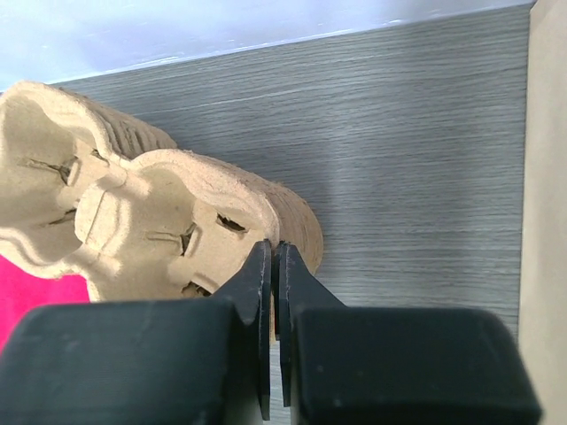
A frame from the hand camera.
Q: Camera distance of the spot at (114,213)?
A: I'd say 169 mm.
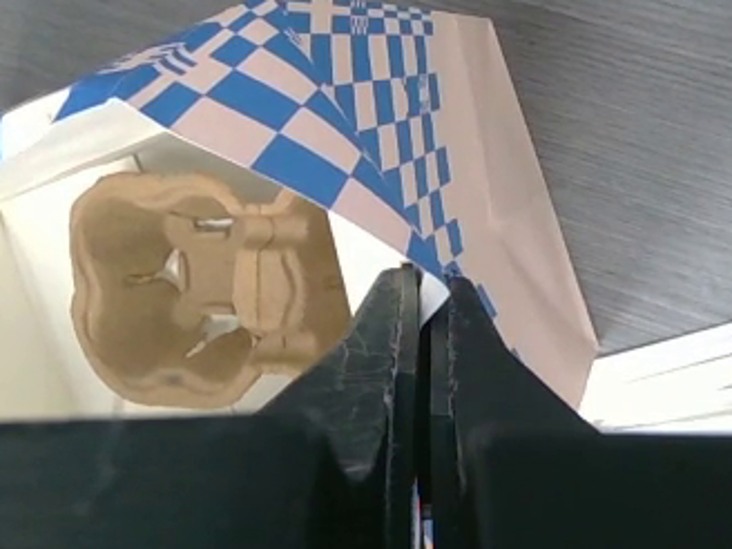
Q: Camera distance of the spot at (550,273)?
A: I'd say 361 mm.
